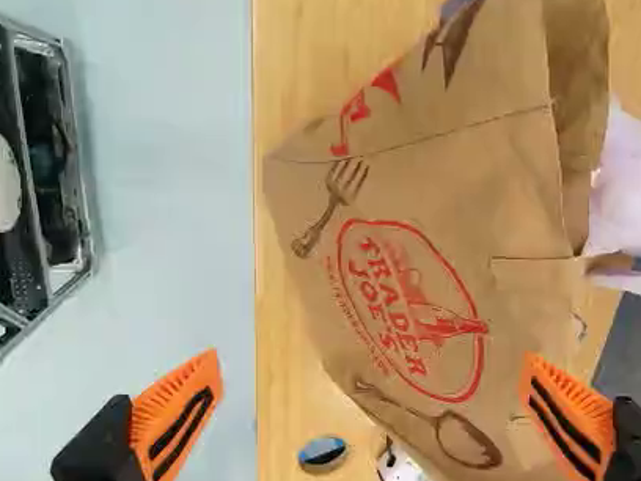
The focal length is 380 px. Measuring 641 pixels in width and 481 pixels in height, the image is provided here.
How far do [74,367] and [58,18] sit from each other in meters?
0.919

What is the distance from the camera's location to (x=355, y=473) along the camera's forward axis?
0.606 m

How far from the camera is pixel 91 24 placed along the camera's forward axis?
996 mm

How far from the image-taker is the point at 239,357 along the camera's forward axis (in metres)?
1.283

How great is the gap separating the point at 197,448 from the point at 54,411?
0.457 metres

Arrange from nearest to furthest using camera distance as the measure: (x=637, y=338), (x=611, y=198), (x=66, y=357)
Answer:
(x=611, y=198), (x=637, y=338), (x=66, y=357)

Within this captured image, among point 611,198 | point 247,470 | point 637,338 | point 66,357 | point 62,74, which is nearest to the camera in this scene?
point 611,198

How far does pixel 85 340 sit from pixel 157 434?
4.084ft

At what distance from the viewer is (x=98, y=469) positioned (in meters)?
0.112

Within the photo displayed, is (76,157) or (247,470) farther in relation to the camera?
(247,470)

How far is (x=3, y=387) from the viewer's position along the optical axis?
1172 millimetres

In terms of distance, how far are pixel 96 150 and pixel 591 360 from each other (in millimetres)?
1222

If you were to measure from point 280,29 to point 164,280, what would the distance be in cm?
92.2

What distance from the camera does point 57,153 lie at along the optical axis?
969 millimetres

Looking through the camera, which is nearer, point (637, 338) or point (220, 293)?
point (637, 338)

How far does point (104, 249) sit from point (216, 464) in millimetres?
878

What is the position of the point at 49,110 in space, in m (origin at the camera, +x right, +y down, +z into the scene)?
(-0.591, -0.279, 0.944)

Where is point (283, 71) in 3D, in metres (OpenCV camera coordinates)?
(-0.037, -0.178, 0.433)

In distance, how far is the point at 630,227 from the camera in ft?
1.339

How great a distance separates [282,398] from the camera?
54.3 centimetres

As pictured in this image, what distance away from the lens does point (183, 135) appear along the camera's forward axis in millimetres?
1082

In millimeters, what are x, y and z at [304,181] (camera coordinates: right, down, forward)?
(-14, -54, 372)

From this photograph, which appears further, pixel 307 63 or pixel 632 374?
pixel 632 374
